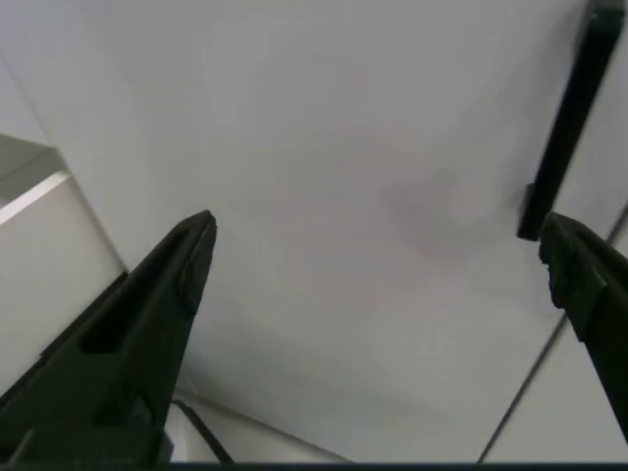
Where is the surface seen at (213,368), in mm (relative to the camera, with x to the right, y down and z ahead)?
(-116, 156, 510)

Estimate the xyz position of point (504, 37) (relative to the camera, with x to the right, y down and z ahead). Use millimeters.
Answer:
(73, -76, 157)

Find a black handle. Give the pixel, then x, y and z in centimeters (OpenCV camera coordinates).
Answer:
(576,118), at (9.7, -4.3, 14.9)

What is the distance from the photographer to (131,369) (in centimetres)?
7.8

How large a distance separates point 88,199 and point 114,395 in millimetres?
358

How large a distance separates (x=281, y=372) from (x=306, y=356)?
0.055 metres

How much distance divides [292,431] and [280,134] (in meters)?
0.421

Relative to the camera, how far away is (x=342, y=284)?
0.302 meters

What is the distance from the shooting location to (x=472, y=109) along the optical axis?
7.10 inches

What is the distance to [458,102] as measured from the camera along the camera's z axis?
0.596ft

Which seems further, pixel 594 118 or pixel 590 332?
pixel 594 118

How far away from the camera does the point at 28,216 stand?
356 millimetres

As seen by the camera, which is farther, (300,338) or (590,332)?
(300,338)

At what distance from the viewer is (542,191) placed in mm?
172

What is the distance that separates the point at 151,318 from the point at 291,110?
162 mm

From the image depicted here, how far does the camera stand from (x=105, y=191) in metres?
0.365

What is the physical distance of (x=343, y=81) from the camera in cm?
20.0

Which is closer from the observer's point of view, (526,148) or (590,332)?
(590,332)
